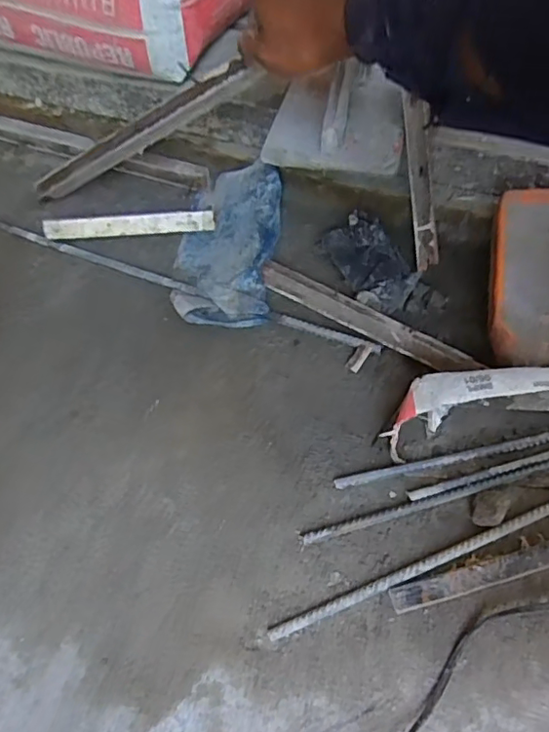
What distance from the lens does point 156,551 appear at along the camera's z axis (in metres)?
0.55

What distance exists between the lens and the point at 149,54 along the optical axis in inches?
28.23

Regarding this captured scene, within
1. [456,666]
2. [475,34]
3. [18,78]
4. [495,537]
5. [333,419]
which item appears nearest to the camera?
[475,34]

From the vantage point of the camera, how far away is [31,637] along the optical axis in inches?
20.22

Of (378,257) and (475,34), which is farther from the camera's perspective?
(378,257)

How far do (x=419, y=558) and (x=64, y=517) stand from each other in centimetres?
36.4

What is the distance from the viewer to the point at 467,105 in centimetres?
43.0

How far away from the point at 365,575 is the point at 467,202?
0.45 metres

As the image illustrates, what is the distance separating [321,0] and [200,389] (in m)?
0.37

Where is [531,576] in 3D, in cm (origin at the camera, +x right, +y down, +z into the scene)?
(24.2, 19.9, 49.5)

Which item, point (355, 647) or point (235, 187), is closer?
point (355, 647)

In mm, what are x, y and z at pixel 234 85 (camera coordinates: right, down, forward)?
(-37, -264, 611)

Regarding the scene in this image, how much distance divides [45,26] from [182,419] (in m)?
0.48

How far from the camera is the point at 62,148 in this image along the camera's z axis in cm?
84.1

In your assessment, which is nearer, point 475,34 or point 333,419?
point 475,34

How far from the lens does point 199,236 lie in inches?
29.98

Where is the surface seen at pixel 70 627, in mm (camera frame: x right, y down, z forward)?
(-194, 252, 517)

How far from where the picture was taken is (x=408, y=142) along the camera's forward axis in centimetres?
65.6

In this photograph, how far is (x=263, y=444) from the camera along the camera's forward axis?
60.4 cm

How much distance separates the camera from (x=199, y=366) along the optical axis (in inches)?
26.30

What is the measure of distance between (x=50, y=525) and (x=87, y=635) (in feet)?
0.40

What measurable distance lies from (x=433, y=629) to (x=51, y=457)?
431 mm

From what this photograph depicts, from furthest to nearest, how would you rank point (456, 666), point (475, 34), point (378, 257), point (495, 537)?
point (378, 257)
point (495, 537)
point (456, 666)
point (475, 34)
